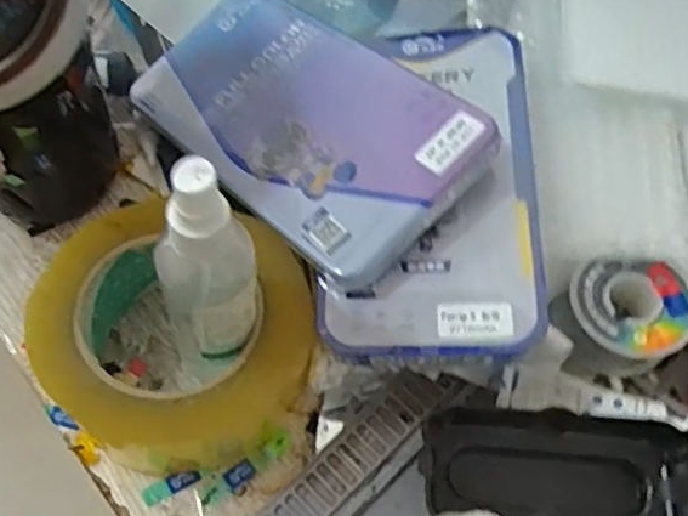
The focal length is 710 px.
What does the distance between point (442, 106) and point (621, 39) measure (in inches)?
4.48

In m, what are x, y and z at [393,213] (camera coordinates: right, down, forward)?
(0.020, -0.019, 0.306)

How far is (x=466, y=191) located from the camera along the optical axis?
0.321 meters

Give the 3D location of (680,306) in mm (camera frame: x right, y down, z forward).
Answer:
(147, 22, 330)

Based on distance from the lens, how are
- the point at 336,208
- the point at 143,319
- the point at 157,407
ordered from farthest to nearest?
the point at 143,319 > the point at 336,208 > the point at 157,407

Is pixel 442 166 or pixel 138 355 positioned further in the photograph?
pixel 138 355

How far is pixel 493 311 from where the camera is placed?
30.4 cm

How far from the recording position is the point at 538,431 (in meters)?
0.321

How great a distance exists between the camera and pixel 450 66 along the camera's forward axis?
0.369m

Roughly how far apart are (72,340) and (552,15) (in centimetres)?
28.8

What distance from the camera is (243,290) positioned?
27.3cm

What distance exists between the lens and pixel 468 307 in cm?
30.6

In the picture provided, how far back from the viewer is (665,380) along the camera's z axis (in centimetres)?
35.2

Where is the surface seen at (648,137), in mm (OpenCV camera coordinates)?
(146, -58, 363)

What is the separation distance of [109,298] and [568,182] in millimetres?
227

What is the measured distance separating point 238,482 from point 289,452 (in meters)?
0.027

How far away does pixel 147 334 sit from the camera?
34.9 centimetres

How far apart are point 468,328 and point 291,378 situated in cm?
7.9

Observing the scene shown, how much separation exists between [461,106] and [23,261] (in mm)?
235

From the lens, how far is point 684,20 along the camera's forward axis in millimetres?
387

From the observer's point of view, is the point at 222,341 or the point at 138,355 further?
the point at 138,355

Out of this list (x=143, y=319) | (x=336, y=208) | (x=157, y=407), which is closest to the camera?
(x=157, y=407)
